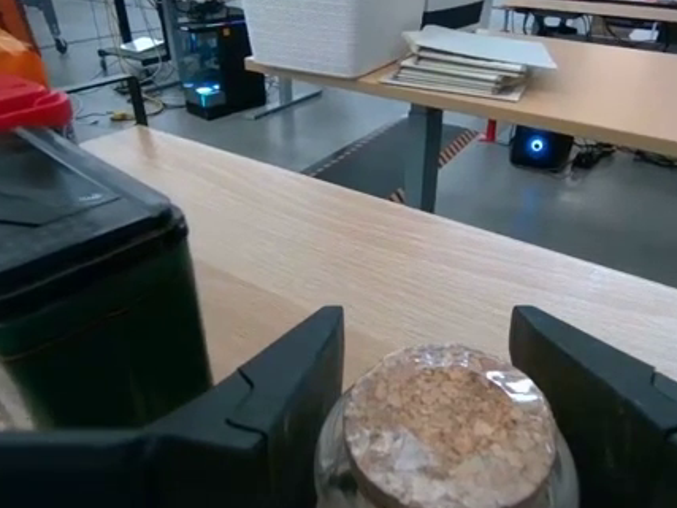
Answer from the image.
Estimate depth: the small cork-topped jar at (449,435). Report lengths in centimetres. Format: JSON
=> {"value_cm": 6.9}
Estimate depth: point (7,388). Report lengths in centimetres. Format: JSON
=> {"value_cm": 7.8}
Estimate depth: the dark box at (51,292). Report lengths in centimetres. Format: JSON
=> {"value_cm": 6.9}
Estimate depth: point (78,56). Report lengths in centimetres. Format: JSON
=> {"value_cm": 420.8}
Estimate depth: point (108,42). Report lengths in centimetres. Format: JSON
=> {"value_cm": 421.2}
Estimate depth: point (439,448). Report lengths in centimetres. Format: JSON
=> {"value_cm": 6.8}
